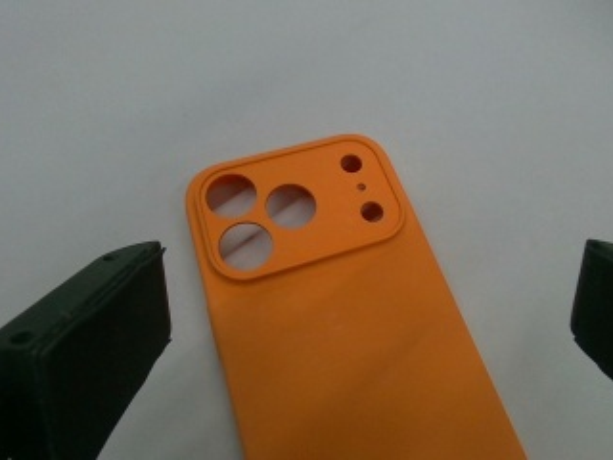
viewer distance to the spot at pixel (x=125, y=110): 17 cm
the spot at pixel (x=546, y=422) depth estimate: 13 cm
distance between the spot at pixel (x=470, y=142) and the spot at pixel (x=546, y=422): 11 cm
